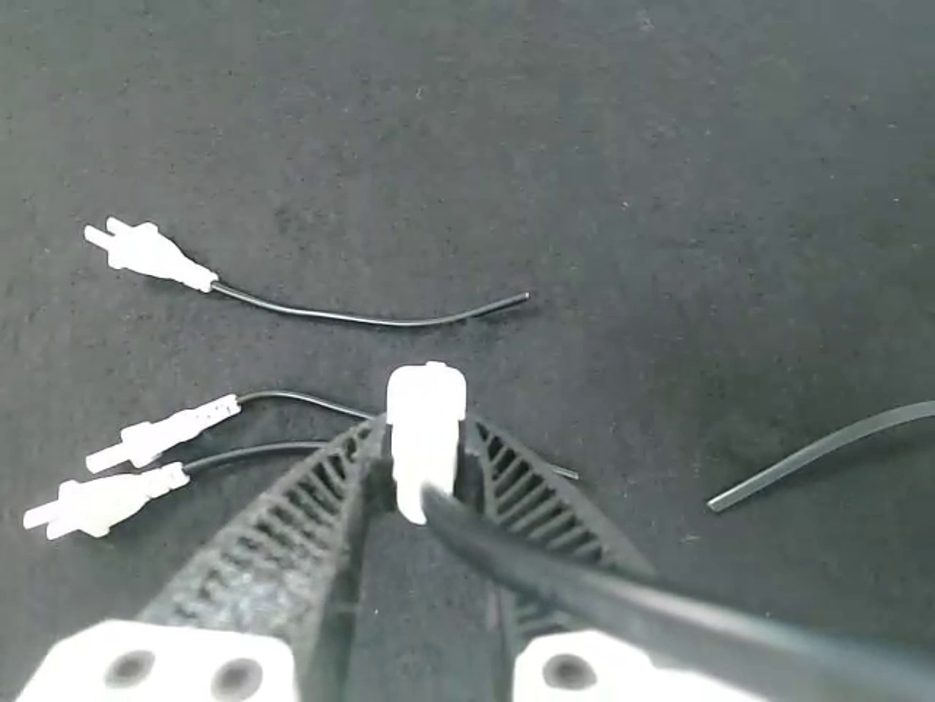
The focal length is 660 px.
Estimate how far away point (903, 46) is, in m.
0.253
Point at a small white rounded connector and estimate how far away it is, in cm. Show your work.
Location: (427, 417)
Edges: (390, 443), (459, 443)
Apparent size = 459 - 390 = 69 px
True size ≈ 1.3 cm
Depth = focal length · true size / apparent size = 660 · 1.3 / 69 = 12.4 cm
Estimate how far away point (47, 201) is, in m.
0.291
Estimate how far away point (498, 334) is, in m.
0.243
